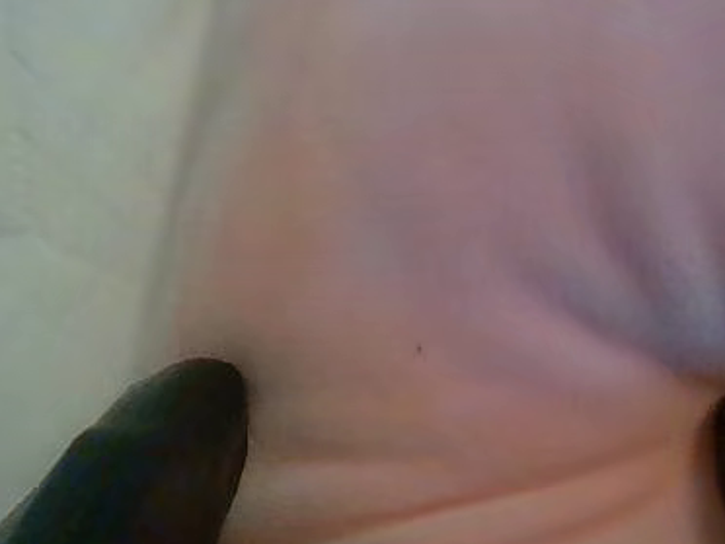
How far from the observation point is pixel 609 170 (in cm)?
8.8

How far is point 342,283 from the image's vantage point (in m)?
0.097

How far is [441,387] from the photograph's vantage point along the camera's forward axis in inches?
3.67

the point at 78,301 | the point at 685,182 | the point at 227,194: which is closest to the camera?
the point at 685,182

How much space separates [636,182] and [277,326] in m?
0.046

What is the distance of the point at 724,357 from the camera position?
0.086 meters

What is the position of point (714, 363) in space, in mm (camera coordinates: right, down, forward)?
(40, 10, 87)

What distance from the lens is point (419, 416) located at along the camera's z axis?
0.094 meters

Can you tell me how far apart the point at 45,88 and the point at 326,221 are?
5.27 inches

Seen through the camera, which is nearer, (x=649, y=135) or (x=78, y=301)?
(x=649, y=135)

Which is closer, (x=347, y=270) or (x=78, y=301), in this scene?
(x=347, y=270)

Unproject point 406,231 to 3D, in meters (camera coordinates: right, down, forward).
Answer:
(0.005, -0.005, 0.094)

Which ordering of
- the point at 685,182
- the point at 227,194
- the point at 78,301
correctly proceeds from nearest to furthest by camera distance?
the point at 685,182 → the point at 227,194 → the point at 78,301

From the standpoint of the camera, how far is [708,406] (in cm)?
8.8

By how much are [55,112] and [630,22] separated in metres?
0.155

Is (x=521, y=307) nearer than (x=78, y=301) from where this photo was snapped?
Yes

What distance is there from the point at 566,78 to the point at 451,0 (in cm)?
1.7

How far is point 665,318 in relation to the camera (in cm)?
8.7

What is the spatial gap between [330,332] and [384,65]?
0.032 metres

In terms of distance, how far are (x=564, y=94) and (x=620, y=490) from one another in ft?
0.150

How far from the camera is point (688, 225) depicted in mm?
85

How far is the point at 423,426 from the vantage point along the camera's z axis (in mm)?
94

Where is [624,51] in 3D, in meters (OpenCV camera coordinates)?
(0.029, -0.024, 0.087)
